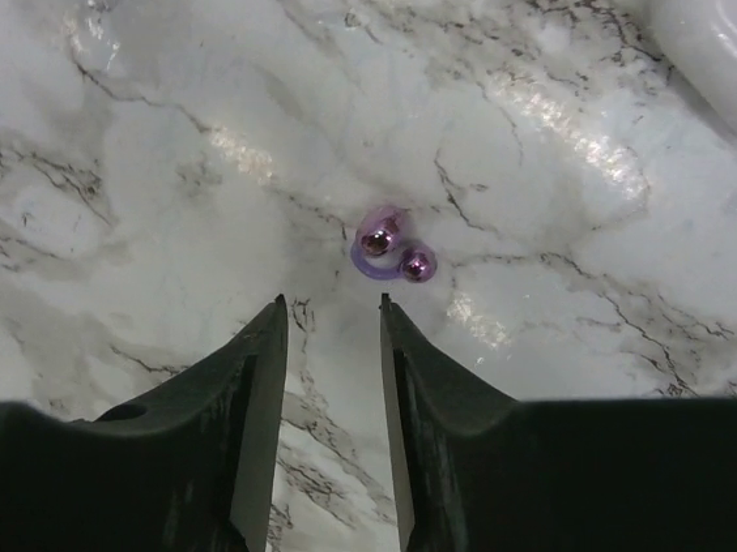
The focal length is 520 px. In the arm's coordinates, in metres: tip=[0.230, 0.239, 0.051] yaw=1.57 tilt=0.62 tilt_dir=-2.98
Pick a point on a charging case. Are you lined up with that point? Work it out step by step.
Charging case: pixel (708, 8)
Spot straight below the gripper: (347, 274)
Gap right in the image ~ 0.096 m
Gap up in the image ~ 0.081 m
Image right, in the arm's axes = (cos(yaw), sin(yaw)) = (cos(1.57), sin(1.57)) = (0.001, 1.000)
Image up, in the arm's axes = (-sin(yaw), cos(yaw)) = (-1.000, 0.001)
Move = gap right * image right + gap up * image up = 0.096 * (0.001, 1.000) + 0.081 * (-1.000, 0.001) = (-0.081, 0.096) m
New position = tip + move = (0.230, 0.239) + (-0.081, 0.096) = (0.149, 0.335) m
Distance to move = sqrt((-0.081)**2 + 0.096**2) = 0.126 m
Lined up (within 0.02 m)? 0.126 >= 0.02, so no
